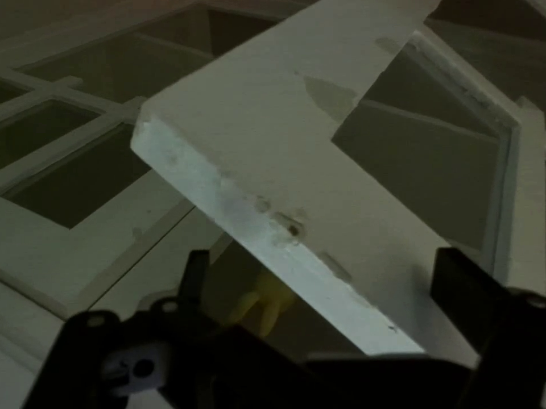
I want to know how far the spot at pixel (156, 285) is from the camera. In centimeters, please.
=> 34.5
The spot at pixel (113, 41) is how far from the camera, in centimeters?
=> 79.8
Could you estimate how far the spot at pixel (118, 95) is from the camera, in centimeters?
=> 63.3
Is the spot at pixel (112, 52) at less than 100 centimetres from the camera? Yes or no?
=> yes
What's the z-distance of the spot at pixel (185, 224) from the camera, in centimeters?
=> 40.1
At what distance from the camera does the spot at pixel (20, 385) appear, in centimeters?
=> 27.8
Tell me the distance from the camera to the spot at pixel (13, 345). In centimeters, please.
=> 29.2
